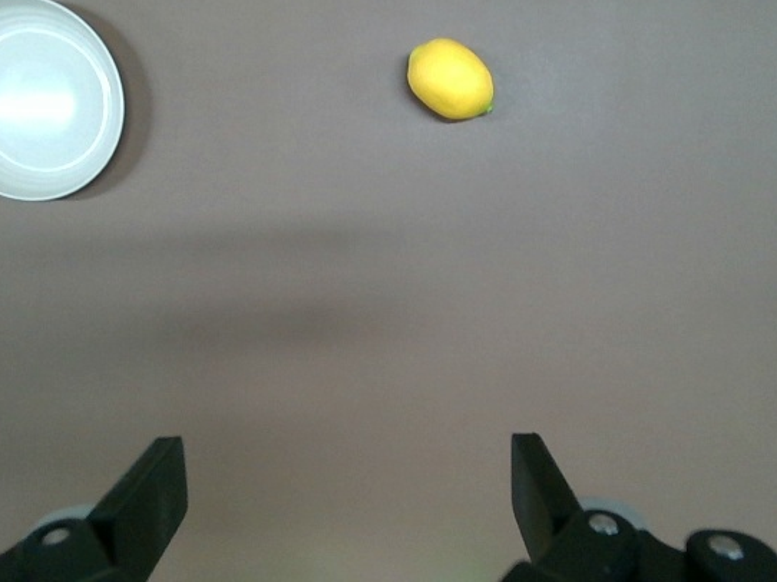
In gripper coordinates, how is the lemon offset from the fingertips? 7.4 cm to the right; 16.7 cm up; 36.7 cm forward.
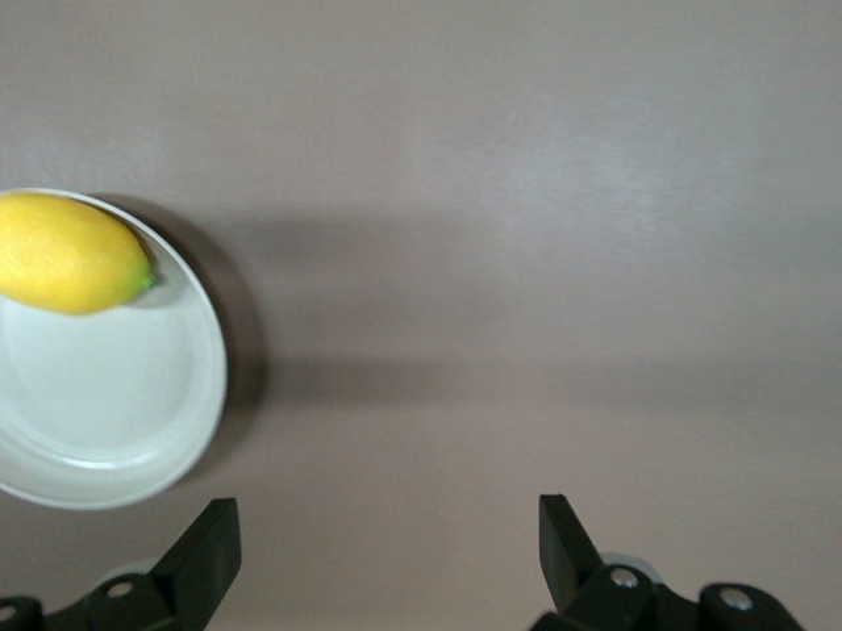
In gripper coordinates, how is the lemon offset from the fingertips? 17.7 cm to the left; 8.1 cm up; 11.5 cm forward.
